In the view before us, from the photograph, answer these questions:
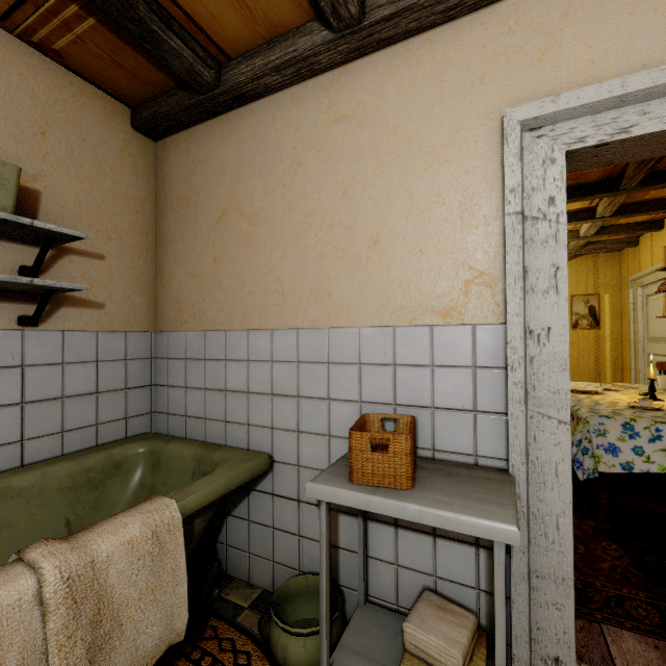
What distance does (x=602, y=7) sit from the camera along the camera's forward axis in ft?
4.04

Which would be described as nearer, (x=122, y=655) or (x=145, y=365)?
(x=122, y=655)

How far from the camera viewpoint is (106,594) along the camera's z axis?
998 millimetres

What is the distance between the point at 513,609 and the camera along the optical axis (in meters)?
1.29

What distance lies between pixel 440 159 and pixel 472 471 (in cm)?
133

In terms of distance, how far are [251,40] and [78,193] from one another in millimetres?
1266

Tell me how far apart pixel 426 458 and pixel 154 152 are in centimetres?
261

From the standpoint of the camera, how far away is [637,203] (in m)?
3.77

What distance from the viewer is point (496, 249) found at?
4.52ft

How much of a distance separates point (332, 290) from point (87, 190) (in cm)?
158

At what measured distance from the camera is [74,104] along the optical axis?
6.22 feet

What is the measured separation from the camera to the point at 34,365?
172 centimetres

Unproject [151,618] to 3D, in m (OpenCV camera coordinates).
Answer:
(-0.60, 0.94, 1.10)

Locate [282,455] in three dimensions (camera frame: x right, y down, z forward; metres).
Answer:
(-0.28, 0.67, 1.84)

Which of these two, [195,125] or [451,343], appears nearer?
[451,343]

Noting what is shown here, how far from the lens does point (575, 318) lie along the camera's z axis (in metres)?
6.11

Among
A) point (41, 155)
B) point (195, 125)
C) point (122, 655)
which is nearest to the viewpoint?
point (122, 655)

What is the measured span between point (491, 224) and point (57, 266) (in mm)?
2202

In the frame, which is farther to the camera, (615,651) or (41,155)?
(41,155)

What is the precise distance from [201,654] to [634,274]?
696cm

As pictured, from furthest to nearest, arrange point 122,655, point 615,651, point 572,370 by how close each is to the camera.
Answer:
point 572,370 > point 615,651 > point 122,655

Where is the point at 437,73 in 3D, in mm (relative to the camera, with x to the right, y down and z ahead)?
(468, -1163, 1491)

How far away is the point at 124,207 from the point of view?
7.02 ft
